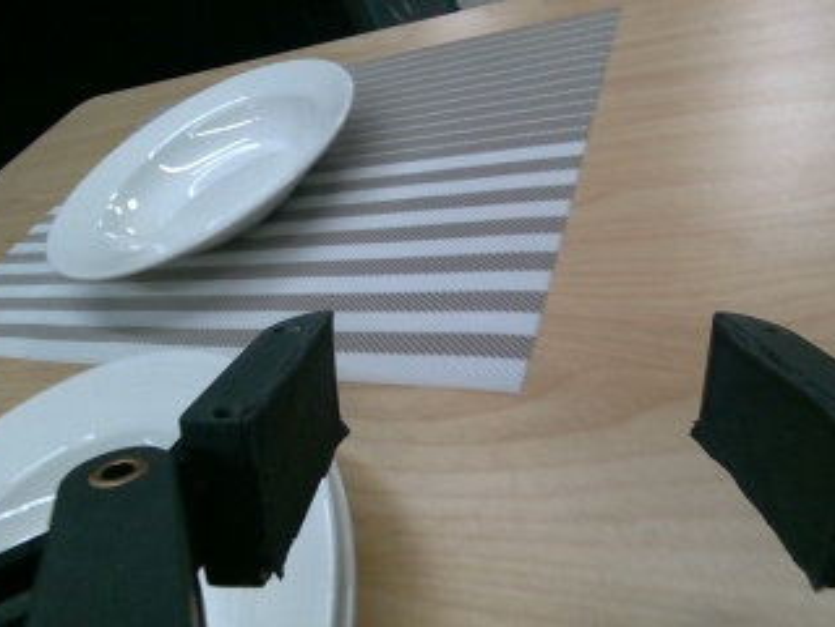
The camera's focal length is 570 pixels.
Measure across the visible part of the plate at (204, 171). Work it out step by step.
Physical size ~ 20.1 cm
Opposite edges: (50, 263), (350, 83)
Apparent size = sqrt((350 - 50)**2 + (263 - 83)**2) = 350 px
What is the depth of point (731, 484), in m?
0.165
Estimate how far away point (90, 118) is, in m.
0.605
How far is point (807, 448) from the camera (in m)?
0.071
